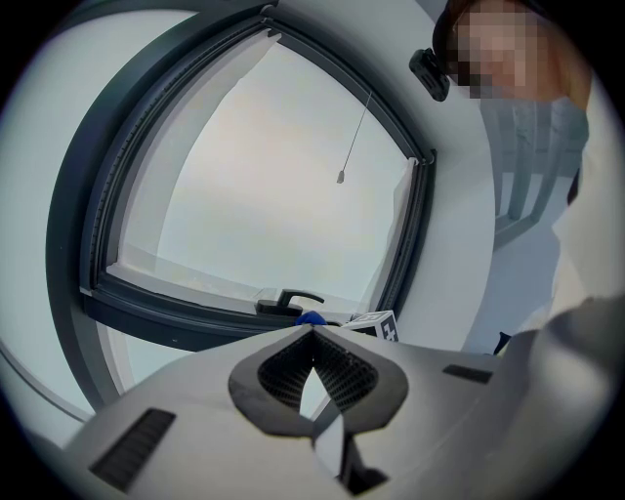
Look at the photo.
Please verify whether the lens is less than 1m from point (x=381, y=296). Yes
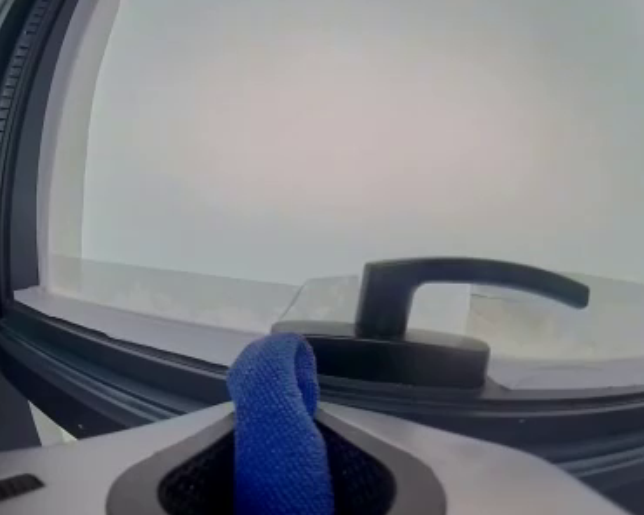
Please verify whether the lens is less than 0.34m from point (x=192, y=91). Yes
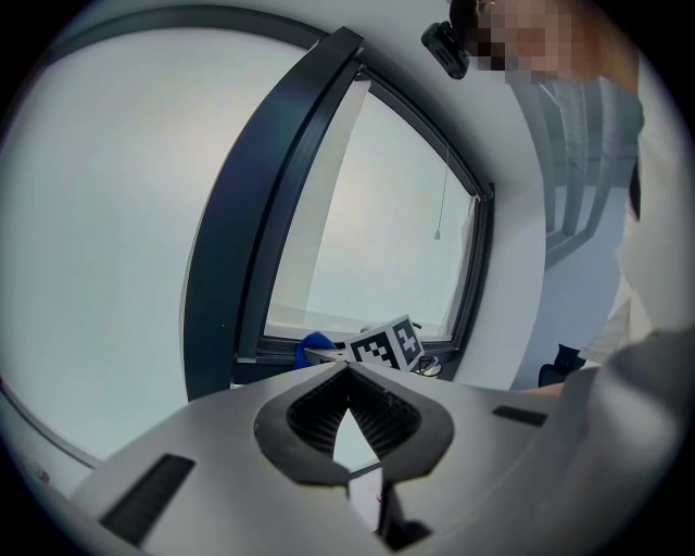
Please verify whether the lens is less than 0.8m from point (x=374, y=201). Yes
